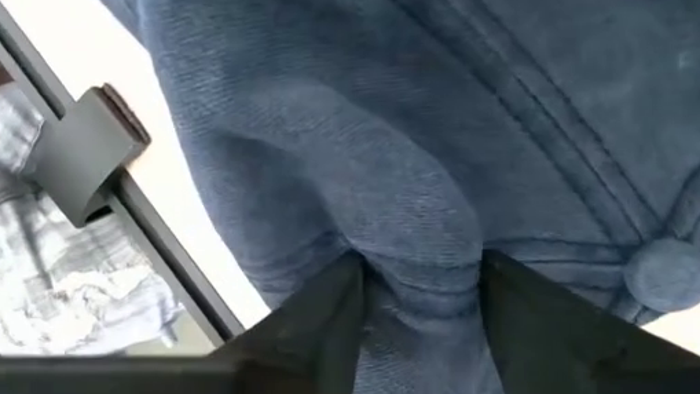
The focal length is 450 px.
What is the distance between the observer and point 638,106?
0.090 metres

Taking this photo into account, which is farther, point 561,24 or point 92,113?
point 92,113

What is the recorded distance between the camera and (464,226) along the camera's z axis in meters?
0.087

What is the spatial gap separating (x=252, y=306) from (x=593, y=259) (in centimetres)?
12.0

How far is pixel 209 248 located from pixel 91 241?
371mm

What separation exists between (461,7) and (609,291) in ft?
0.229

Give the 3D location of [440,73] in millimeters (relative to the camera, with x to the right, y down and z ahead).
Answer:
(18, -25, 88)

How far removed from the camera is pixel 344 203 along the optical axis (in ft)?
0.301

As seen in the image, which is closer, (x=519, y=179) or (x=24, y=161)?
(x=519, y=179)

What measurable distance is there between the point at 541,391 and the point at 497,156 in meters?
0.045

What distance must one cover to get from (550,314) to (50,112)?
176 millimetres

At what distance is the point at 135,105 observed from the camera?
0.155m

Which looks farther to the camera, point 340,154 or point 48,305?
point 48,305

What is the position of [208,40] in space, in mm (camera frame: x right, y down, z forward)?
(-26, -29, 84)

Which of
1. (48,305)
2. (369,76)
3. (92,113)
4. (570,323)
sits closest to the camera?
(570,323)

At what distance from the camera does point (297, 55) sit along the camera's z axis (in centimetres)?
8.5

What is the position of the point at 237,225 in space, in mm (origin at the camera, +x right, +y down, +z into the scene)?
(-24, 6, 98)

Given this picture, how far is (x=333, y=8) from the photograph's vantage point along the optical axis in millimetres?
84

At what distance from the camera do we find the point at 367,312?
0.097 metres

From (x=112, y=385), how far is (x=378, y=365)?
71mm

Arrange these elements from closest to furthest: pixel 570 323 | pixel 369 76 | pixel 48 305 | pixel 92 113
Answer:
pixel 570 323, pixel 369 76, pixel 92 113, pixel 48 305

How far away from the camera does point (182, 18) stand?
0.083m

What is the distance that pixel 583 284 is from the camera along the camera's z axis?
3.83 inches
